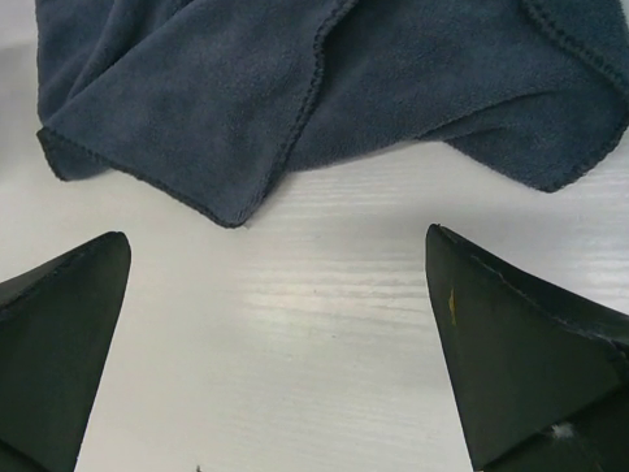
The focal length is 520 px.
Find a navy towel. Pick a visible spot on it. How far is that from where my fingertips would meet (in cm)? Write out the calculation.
Where the fingertips would meet: at (275, 243), depth ≈ 14.9 cm
Navy towel: at (335, 11), depth ≈ 19.9 cm
Ahead = object depth − fingertip depth = 19.9 − 14.9 = 5.0 cm
Right of the fingertips ≈ 2.2 cm
Down from the fingertips ≈ -8.3 cm
Straight-line distance = √(ahead² + right² + down²) = √(5.0² + 2.2² + (-8.3)²) = 9.9 cm
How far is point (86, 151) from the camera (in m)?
0.261
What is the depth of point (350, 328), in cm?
23.2
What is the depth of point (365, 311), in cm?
22.9
